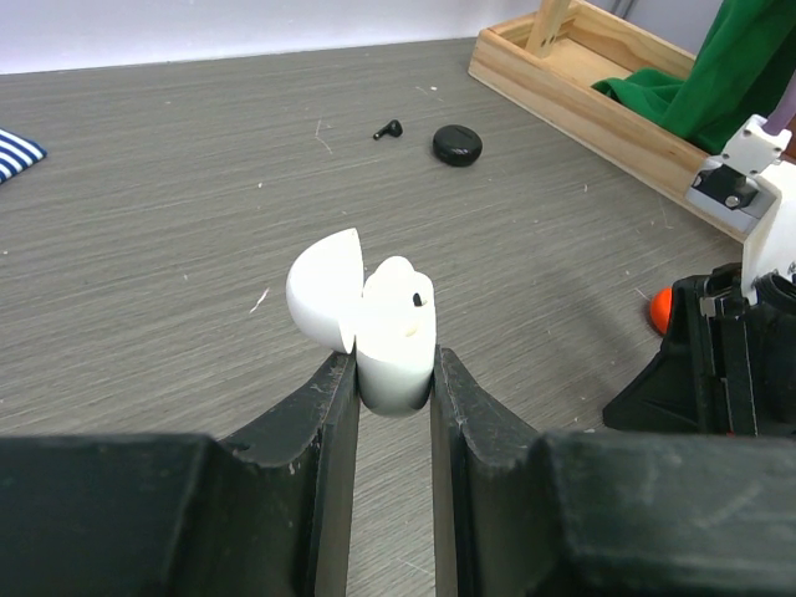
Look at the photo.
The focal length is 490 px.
> Would you mind estimating how wide the black case at (457, 147) is? Answer in inches. Format: JSON
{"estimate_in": 1.9}
> What distance separates the black case at (457, 147) from the camera? Answer in inches. Format: JSON
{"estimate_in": 18.3}
> How far apart, point to point, are the black earbud at (388, 128) and the white earbud at (404, 299)? Answer in inches. Format: JSON
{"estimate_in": 15.5}
> Estimate the camera's range to the white case at (398, 373). Answer in inches. Format: JSON
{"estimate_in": 4.6}
> Depth reading at the black earbud at (388, 128)? Answer in inches. Format: JSON
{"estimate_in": 19.1}
